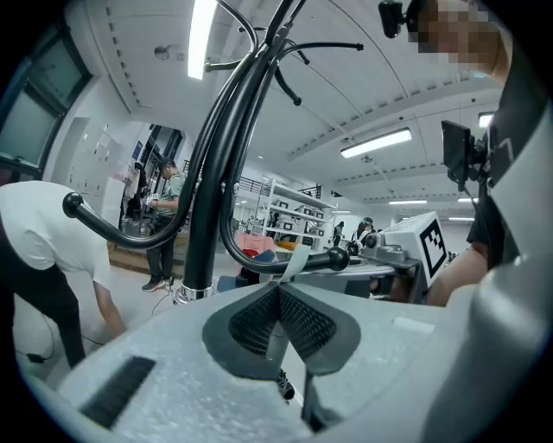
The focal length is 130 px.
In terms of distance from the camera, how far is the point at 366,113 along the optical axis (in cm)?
138.0

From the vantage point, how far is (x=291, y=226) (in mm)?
2801

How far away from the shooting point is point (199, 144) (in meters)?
0.120

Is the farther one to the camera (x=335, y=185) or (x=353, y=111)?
(x=335, y=185)

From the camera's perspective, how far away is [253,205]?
314.03 inches

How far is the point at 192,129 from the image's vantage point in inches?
81.83

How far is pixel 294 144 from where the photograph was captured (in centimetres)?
267.1

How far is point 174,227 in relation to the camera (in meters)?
0.113

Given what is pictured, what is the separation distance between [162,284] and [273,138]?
3238 millimetres

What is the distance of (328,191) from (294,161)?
5.166 ft

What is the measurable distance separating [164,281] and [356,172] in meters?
4.598

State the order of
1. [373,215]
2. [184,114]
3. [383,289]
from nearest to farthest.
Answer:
[383,289] → [184,114] → [373,215]

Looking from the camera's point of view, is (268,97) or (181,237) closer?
(268,97)

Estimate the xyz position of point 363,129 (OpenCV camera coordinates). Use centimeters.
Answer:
(130.5, -134.6, 153.4)

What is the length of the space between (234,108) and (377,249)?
0.239 m

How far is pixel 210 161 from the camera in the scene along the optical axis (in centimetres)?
12.5

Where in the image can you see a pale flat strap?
[295, 258]

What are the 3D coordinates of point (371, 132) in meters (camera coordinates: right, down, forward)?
(1.603, -1.443, 1.679)
